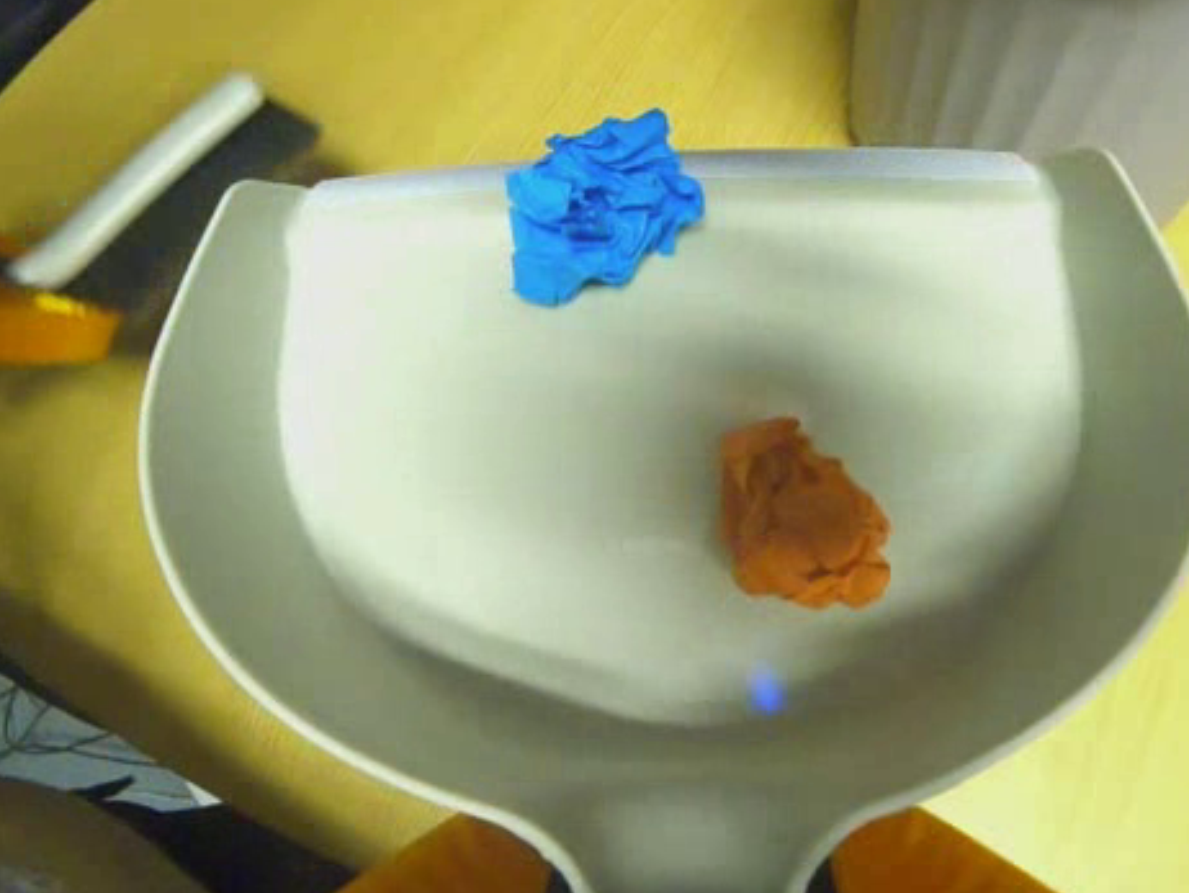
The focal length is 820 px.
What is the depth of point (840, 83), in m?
0.44
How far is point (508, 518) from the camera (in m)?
0.17
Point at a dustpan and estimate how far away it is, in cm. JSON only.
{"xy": [428, 451], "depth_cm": 17.4}
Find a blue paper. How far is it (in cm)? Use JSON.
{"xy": [611, 202], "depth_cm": 17.6}
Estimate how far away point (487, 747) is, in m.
0.13
